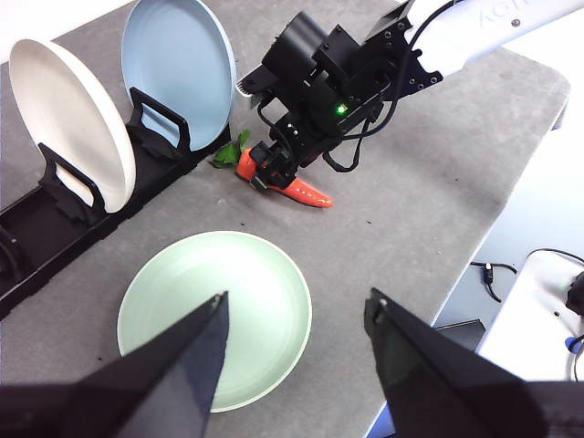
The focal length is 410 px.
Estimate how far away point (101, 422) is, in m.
0.06
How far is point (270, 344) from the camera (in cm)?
44.4
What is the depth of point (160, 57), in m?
0.56
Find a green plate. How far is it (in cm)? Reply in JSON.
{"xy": [210, 264], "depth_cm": 49.4}
